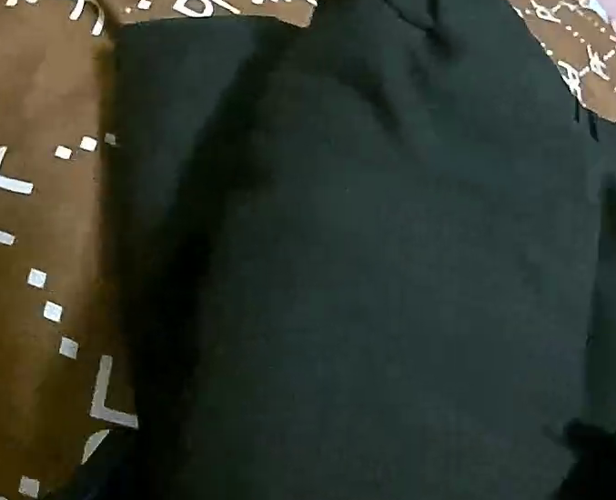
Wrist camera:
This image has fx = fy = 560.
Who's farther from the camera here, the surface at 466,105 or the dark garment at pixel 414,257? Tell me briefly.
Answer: The surface at 466,105 lies farther out.
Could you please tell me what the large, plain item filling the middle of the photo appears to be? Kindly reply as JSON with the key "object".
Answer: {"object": "piece of dark fabric, possibly a garment"}
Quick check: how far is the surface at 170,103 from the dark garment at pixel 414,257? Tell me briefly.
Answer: ~8.1 cm
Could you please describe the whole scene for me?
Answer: A large piece of dark cloth, nearly black with a greenish-grey tint, is spread out and fills most of the view. It lies on a brown surface printed with pale markings, which shows at the left and along the top. The cloth has some creases near the top and a deep shadow along its left side.
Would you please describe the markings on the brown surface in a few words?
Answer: Pale letter-like shapes and dotted square lines
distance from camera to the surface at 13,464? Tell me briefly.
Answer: About 10.4 cm.
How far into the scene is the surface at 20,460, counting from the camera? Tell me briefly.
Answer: I'd estimate 10.5 cm.
